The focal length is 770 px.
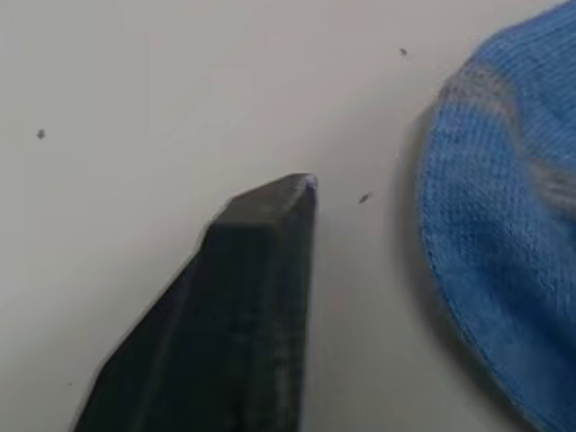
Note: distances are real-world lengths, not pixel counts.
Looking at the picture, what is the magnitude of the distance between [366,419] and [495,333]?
19mm

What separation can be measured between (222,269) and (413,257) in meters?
0.034

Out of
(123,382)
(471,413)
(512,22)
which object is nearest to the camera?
(123,382)

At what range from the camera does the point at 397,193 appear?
0.334ft

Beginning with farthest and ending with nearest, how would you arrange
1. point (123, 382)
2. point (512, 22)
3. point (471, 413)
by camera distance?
point (512, 22)
point (471, 413)
point (123, 382)

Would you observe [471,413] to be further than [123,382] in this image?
Yes

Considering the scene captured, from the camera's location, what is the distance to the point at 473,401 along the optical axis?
0.092m

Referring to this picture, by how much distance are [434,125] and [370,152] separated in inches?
0.41

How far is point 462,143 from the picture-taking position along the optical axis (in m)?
0.099

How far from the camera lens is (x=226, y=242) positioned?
0.253 ft

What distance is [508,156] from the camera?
100 millimetres

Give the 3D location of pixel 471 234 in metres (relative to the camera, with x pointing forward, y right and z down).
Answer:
(0.096, 0.023, 0.002)

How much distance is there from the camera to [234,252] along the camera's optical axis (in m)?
0.076

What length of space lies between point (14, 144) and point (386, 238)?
0.052 m

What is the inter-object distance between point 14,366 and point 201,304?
0.034 meters

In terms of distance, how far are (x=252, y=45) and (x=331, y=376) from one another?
0.173ft

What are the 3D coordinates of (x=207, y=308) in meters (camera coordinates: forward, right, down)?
(0.071, -0.007, 0.008)

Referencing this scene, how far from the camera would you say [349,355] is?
94 millimetres

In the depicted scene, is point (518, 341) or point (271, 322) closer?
point (271, 322)

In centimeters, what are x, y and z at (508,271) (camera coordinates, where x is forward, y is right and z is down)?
(9.5, 2.7, 0.7)

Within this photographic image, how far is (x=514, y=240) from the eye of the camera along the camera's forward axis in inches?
3.71

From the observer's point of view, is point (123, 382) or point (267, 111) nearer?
point (123, 382)

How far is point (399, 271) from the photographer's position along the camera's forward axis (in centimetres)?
9.9
